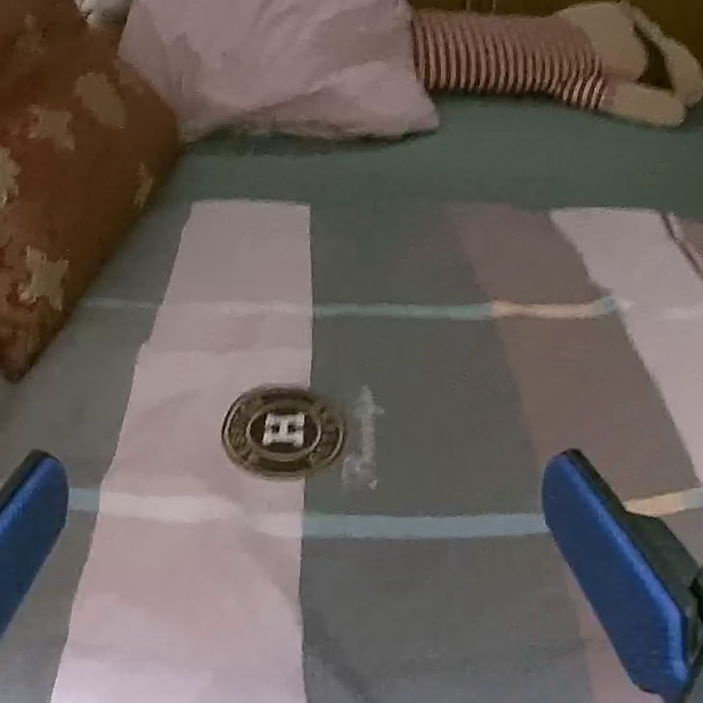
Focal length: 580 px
For a two-finger grasp, how wide is the round logo at pixel x=281, y=429? A rough figure will do.
Answer: 81 millimeters
Tell me the distance from the camera to the striped bedspread at pixel x=360, y=668. A rough figure will do.
Answer: 249 millimeters
